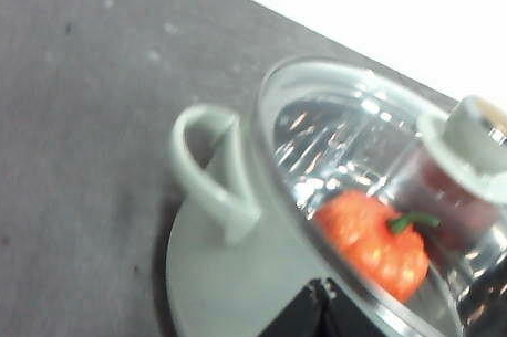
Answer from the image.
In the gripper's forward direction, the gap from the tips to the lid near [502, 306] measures 19.0 cm.
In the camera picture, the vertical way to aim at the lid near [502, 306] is down.
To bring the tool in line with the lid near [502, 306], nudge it right.
